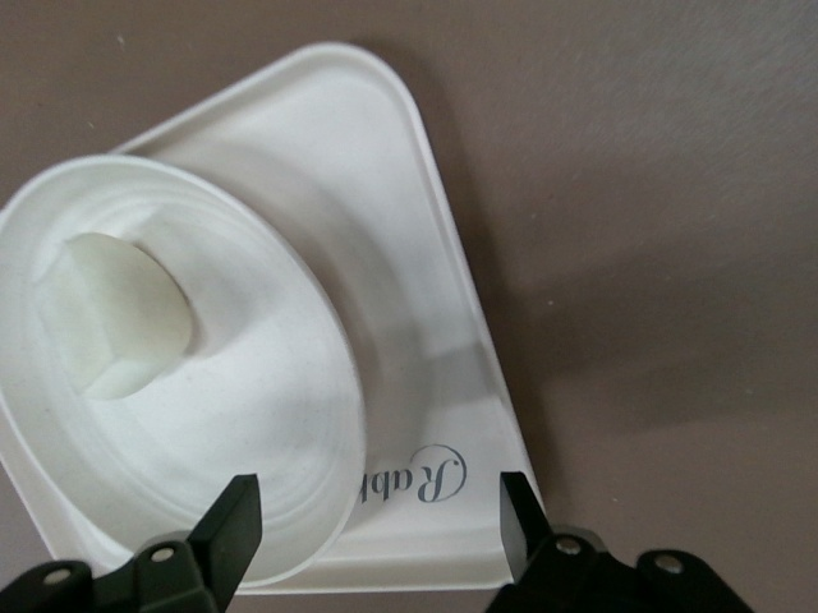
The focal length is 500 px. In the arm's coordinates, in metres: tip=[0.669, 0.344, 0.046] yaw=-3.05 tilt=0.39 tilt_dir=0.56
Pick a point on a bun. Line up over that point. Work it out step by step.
Bun: pixel (122, 313)
Going straight down, the gripper lands at: (419, 427)
Offset right in the image ≈ -0.120 m
Offset up in the image ≈ 0.045 m
Image right, in the arm's axes = (cos(yaw), sin(yaw)) = (cos(-3.05), sin(-3.05)) = (-0.996, -0.091)
Image up, in the arm's axes = (-sin(yaw), cos(yaw)) = (0.091, -0.996)
Move = offset right × image right + offset up × image up = -0.120 × (-0.996, -0.091) + 0.045 × (0.091, -0.996) = (0.124, -0.034) m
Goal = tip + move = (0.669, 0.344) + (0.124, -0.034) = (0.793, 0.310) m
Length of the move = √(0.124² + (-0.034)²) = 0.129 m
Lined up to begin with (within 0.02 m)? 0.129 ≥ 0.02, so no
